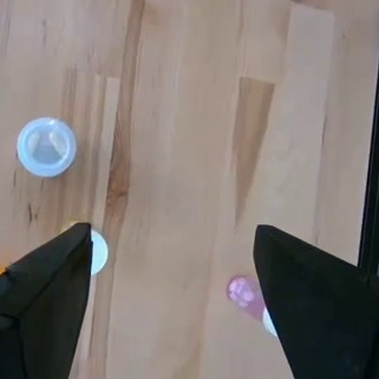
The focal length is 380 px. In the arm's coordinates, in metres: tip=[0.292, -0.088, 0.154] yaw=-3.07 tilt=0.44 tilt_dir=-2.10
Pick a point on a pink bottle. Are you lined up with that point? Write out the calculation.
Pink bottle: at (246, 292)
Going straight down, the gripper lands at: (101, 207)
Offset right in the image ≈ 0.113 m
Offset up in the image ≈ -0.069 m
Image right, in the arm's axes = (cos(yaw), sin(yaw)) = (cos(-3.07), sin(-3.07)) = (-0.997, -0.072)
Image up, in the arm's axes = (-sin(yaw), cos(yaw)) = (0.072, -0.997)
Move = offset right × image right + offset up × image up = 0.113 × (-0.997, -0.072) + (-0.069) × (0.072, -0.997) = (-0.118, 0.061) m
Goal = tip + move = (0.292, -0.088) + (-0.118, 0.061) = (0.174, -0.027) m
Distance to move = √((-0.118)² + 0.061²) = 0.133 m
Lined up (within 0.02 m)? 0.133 ≥ 0.02, so no
